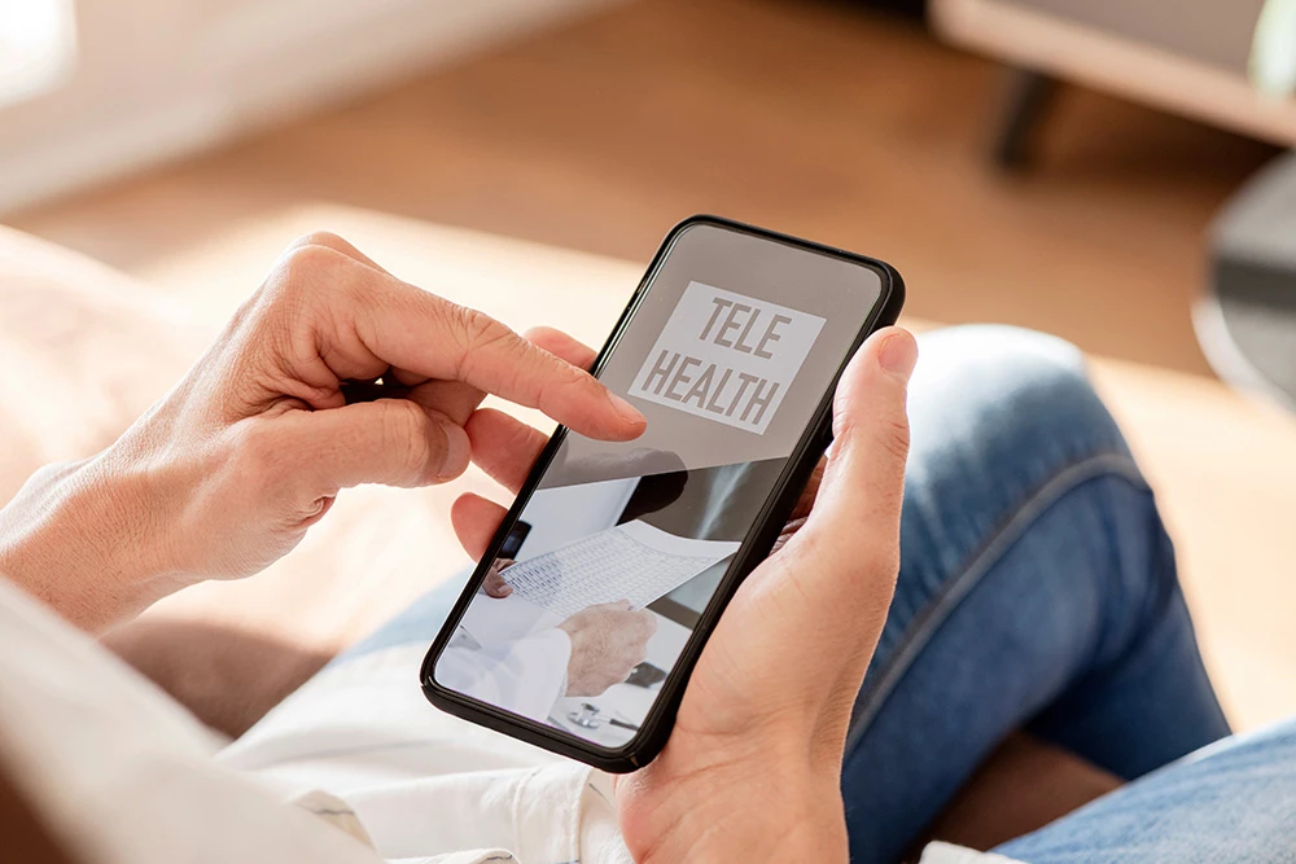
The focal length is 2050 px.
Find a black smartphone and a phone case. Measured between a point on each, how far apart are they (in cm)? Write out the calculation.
Black smartphone: pixel (659, 492), depth ≈ 53.5 cm
Phone case: pixel (735, 573), depth ≈ 50.8 cm
Difference in the image plane ≈ 2.7 cm
Depth difference = 53.5 - 50.8 = 2.7 cm
Straight-line distance = √(difference in the image plane² + depth difference²) = √(2.7² + 2.7²) = 3.8 cm
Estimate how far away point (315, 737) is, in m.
0.55
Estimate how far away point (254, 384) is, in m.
0.51
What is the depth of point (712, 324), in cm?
54.9
